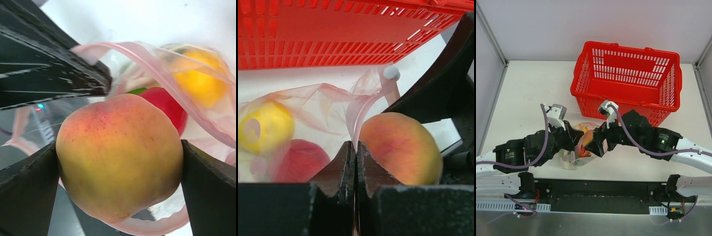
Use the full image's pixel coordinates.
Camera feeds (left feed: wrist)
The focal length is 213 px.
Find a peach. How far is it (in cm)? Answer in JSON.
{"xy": [120, 157], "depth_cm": 10.7}
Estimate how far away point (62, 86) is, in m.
0.13
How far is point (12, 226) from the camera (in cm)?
7.9
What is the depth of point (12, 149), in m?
0.51
